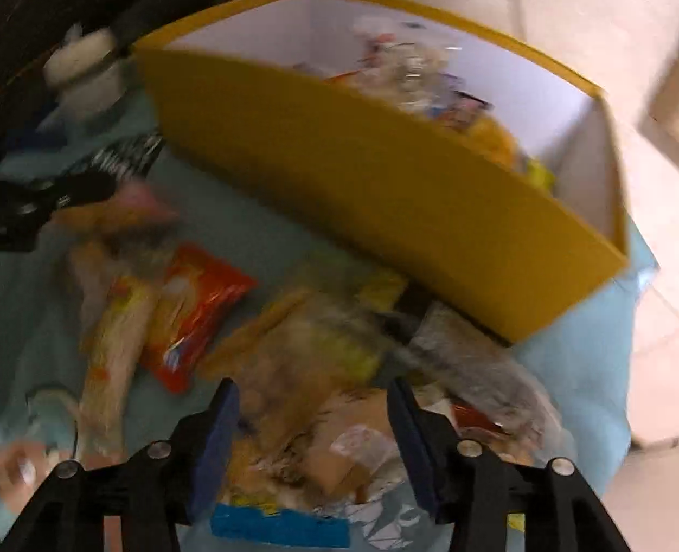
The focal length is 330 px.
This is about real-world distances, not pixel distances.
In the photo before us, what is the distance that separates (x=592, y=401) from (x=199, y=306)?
0.276 m

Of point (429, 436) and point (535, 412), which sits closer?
point (429, 436)

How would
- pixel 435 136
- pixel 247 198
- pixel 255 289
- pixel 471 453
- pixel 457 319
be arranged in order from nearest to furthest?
pixel 471 453 → pixel 435 136 → pixel 457 319 → pixel 255 289 → pixel 247 198

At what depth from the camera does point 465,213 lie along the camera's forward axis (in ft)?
0.448

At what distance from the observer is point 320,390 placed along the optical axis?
132 mm

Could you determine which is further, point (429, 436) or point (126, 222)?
point (126, 222)

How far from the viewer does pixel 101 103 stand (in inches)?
10.54

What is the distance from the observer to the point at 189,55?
15.0 centimetres

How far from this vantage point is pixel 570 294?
12.7 cm

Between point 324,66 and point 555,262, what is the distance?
0.360 metres

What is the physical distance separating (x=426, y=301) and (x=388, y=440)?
0.241 ft

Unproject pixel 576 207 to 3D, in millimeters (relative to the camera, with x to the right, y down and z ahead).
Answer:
(156, -48, 176)

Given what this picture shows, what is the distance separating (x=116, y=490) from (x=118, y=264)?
16.0 cm

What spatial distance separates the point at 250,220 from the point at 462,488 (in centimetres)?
21.7

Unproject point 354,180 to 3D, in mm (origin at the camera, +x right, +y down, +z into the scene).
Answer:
(8, -48, 165)

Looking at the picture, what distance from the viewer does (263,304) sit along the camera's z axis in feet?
0.668

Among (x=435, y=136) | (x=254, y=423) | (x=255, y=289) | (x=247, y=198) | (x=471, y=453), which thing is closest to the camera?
(x=471, y=453)

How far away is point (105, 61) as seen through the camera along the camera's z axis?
0.778ft

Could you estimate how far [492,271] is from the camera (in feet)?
0.498

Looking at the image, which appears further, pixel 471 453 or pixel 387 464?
pixel 387 464

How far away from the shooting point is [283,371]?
0.449 feet

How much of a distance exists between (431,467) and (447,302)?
0.449 ft

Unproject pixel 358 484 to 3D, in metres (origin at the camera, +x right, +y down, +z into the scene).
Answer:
(0.011, 0.099, 0.137)
